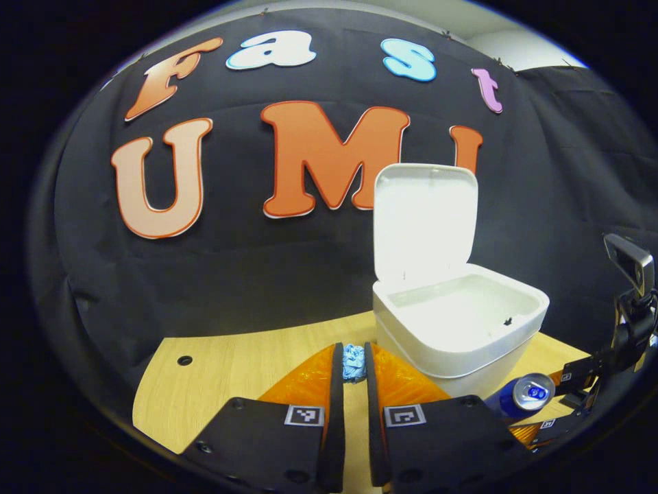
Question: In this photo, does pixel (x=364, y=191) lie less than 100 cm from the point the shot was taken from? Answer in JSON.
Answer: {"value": true}

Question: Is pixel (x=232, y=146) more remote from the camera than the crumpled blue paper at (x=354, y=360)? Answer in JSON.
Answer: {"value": true}

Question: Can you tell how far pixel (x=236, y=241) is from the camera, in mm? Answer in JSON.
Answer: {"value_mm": 501}

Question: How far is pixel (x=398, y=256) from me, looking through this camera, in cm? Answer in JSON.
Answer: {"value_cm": 35}

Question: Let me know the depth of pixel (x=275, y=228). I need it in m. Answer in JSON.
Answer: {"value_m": 0.52}

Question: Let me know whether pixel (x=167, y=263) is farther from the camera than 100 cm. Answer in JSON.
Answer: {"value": false}

